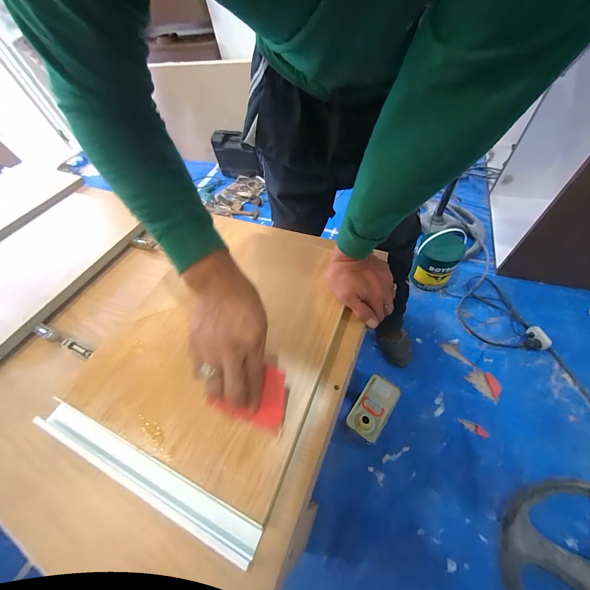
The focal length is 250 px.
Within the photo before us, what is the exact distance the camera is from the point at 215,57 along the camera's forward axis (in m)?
1.645

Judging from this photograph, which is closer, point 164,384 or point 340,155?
point 164,384

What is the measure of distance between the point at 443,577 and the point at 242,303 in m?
0.932

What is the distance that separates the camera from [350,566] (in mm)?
678

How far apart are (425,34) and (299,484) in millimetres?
446

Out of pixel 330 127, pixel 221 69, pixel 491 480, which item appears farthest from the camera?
pixel 221 69

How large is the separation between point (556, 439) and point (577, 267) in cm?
58.2

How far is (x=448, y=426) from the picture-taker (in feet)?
2.783

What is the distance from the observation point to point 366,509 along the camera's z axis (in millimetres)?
747

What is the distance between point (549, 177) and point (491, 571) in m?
1.501

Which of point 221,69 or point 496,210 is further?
point 221,69

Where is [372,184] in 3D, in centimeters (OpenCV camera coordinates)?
(9.0, -12.9, 29.1)

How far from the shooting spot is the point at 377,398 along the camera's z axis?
0.697m

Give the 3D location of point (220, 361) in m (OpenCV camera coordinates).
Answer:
(-0.083, 0.074, 0.277)

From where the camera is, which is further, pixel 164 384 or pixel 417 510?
pixel 417 510

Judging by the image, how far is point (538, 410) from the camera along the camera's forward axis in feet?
2.793

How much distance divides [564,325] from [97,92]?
1.579 m

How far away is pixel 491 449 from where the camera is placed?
2.646 ft

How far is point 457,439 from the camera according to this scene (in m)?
0.829

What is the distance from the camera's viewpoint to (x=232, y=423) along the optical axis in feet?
1.062

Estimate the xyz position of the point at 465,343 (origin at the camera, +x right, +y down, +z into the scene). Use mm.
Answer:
(687, 196, 1004)

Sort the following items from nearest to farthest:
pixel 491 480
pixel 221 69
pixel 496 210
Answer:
1. pixel 491 480
2. pixel 496 210
3. pixel 221 69

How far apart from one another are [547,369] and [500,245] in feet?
2.128
